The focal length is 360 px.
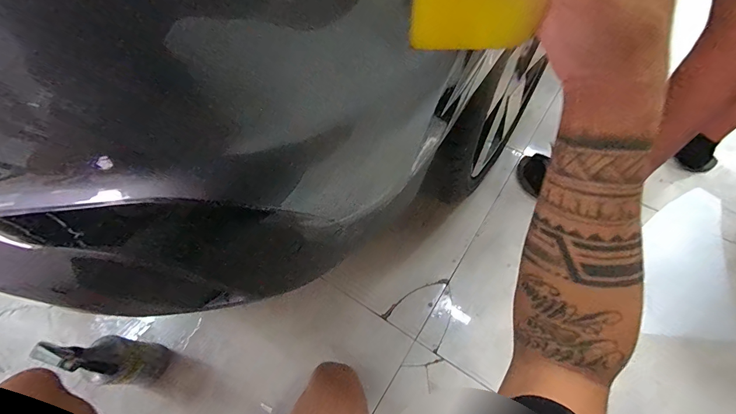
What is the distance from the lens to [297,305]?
2.861 feet

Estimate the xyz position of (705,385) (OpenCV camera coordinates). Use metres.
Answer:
(0.681, 0.359, 0.719)

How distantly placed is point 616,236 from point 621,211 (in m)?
0.016

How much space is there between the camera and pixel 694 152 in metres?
0.937

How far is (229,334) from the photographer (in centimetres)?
86.0

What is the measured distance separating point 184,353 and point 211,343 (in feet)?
0.214

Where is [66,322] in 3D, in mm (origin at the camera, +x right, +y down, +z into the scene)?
(-759, 291, 896)

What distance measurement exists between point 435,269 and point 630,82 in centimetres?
74.4

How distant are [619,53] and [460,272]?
751mm

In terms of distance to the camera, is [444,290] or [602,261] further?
[444,290]

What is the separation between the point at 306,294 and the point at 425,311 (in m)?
0.291

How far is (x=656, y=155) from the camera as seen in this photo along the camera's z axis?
71.3cm

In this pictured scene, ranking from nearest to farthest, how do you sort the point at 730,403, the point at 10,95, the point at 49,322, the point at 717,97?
the point at 10,95 → the point at 717,97 → the point at 730,403 → the point at 49,322

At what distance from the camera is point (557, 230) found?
9.32 inches

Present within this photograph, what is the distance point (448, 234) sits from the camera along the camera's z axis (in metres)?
0.920

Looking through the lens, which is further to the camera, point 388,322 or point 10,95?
point 388,322

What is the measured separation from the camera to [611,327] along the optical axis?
234mm

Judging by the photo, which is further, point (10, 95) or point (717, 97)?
point (717, 97)

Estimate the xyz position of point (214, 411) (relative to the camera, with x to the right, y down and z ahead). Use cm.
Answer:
(-34.1, 45.6, 79.4)

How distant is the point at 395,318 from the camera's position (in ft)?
2.789

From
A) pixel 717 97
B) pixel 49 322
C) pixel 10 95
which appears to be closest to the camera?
pixel 10 95

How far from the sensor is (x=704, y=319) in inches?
29.95

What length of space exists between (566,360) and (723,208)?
1.027m
